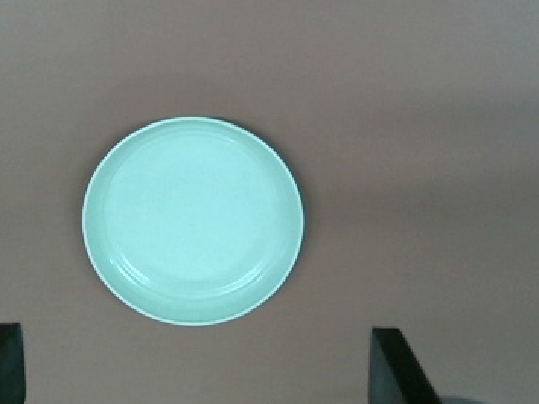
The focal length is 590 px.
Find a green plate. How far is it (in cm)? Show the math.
Location: (191, 220)
Edges: (81, 221), (305, 221)
Apparent span = 305 - 81 = 224 px
True span ≈ 20.1 cm
Distance = focal length * true span / apparent span = 590 * 20.1 / 224 = 52.9 cm
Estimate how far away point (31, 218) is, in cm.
55.1
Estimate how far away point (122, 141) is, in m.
0.51
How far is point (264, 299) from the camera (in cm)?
54.4
